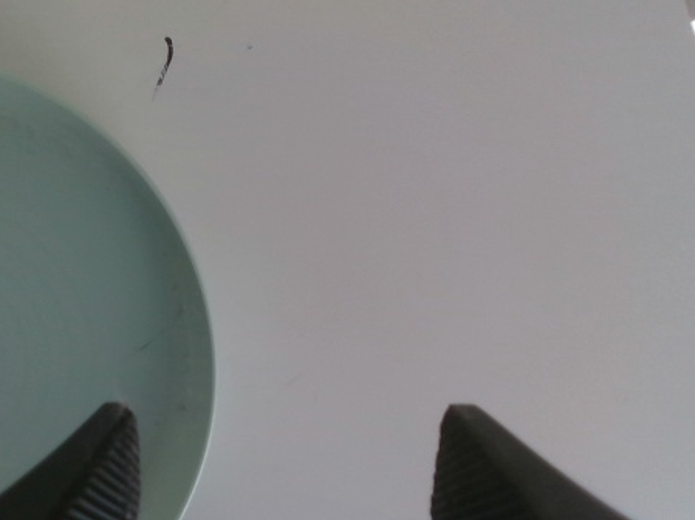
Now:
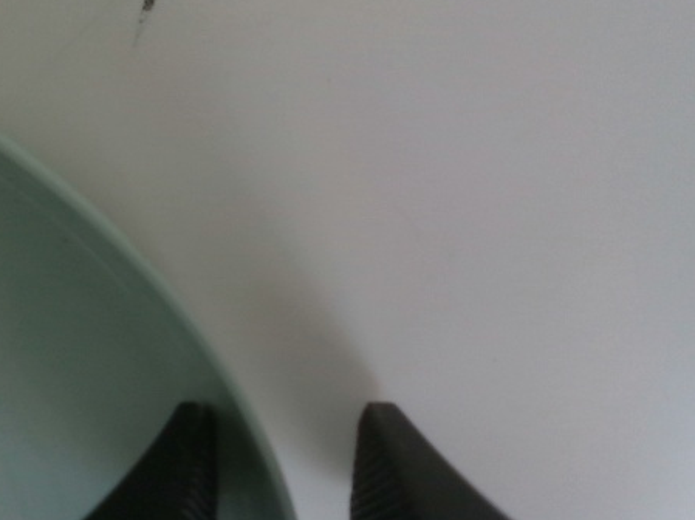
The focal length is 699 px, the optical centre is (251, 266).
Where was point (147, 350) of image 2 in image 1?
[166, 262]
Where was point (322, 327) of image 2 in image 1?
[263, 256]
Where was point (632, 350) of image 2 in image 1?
[432, 270]
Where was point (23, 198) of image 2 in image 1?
[108, 177]
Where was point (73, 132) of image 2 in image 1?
[135, 146]
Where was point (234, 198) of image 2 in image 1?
[216, 183]
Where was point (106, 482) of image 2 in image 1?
[137, 344]
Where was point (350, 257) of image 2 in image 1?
[277, 216]
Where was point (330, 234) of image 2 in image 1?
[266, 203]
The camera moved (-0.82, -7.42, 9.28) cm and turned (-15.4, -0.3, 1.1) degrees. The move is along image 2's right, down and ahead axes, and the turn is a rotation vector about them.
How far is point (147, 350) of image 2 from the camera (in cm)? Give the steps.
Same point in image 1: (166, 262)
Lens distortion: small
With the camera's turn undone = (166, 262) rotated by (15.4, 0.3, -1.1) degrees = (165, 71)
Disparity in y = 71 - 350 = -279 px
Pixels from centre = 71 - 266 = -195 px
Depth = (focal length * move down - pixels from centre * move ahead) / disparity = (699 * (-7.42) - (-195) * 9.28) / (-279) = (-5186.58 - (-1809.6)) / (-279) = -3376.98 / (-279) = 12.1 cm
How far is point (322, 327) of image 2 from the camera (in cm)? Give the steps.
Same point in image 1: (263, 256)
Lens distortion: small
With the camera's turn undone = (263, 256) rotated by (15.4, 0.3, -1.1) degrees = (265, 62)
Disparity in y = 62 - 327 = -265 px
Pixels from centre = 62 - 266 = -204 px
Depth = (focal length * move down - pixels from centre * move ahead) / disparity = (699 * (-7.42) - (-204) * 9.28) / (-265) = (-5186.58 - (-1893.12)) / (-265) = -3293.46 / (-265) = 12.4 cm
